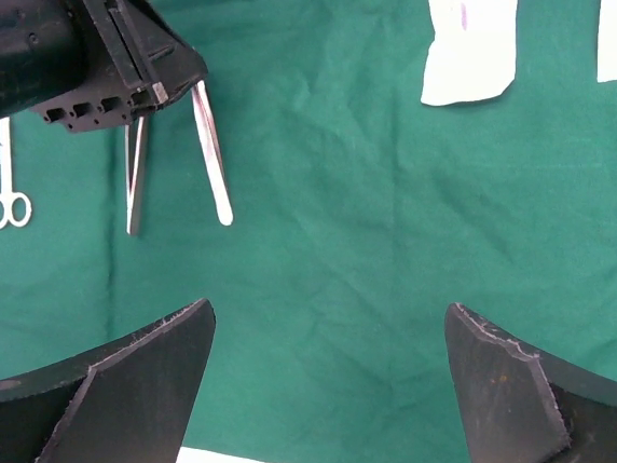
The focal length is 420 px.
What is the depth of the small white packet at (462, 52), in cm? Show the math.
True span ≈ 4.9 cm
Edge pixels: (429, 51), (515, 54)
Span in the image = √((515 − 429)² + (54 − 51)²) = 86 px
Depth = focal length × true span / span in the image = 420 × 4.9 / 86 = 23.9 cm
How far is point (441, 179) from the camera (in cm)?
25.4
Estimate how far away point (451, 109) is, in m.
0.25
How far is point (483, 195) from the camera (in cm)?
24.6
